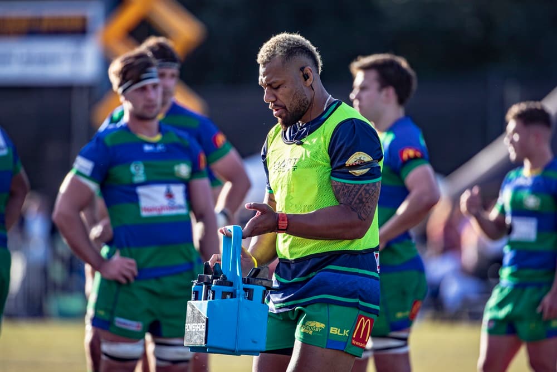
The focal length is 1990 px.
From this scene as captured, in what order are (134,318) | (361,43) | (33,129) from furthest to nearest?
(361,43) → (33,129) → (134,318)

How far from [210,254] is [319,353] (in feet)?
14.8

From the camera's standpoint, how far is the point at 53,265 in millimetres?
40594

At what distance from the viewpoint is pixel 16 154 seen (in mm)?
14789

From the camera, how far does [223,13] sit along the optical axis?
68.7m

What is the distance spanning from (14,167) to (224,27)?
53884mm

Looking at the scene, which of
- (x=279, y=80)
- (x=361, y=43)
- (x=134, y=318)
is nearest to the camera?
(x=279, y=80)

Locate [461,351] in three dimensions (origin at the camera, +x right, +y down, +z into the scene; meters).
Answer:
(2.46, 2.21, 26.77)

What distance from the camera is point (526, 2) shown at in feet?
226

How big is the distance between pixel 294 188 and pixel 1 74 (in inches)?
1687

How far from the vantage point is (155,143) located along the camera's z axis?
547 inches

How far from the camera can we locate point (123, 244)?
13.8m

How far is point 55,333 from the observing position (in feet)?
108

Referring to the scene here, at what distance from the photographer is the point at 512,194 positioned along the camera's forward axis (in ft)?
51.5

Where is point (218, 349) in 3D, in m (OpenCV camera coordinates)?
(-0.28, 0.75, 9.13)

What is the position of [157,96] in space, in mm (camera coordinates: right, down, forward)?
(-846, -626, 13922)

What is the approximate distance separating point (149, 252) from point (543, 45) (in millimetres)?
53915

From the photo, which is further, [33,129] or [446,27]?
[446,27]

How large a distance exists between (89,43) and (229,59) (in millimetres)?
19734

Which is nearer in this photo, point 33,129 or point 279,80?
point 279,80

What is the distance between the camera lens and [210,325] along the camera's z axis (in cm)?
907

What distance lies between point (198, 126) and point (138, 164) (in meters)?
2.07

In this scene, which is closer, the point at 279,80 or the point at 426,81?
the point at 279,80
